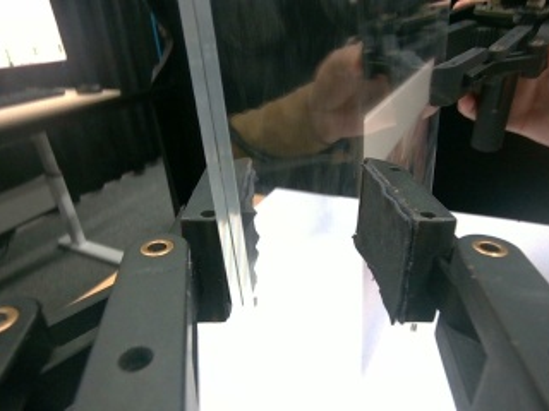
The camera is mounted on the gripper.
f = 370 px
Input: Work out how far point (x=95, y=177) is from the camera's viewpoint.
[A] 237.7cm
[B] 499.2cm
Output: A
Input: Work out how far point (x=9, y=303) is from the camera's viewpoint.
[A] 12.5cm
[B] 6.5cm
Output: B
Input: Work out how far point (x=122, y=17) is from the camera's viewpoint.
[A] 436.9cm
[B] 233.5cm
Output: B
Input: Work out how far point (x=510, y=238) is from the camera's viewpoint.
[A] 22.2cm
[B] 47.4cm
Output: B
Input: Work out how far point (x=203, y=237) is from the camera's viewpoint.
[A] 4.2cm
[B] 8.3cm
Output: B
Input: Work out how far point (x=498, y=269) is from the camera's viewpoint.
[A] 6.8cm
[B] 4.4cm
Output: A
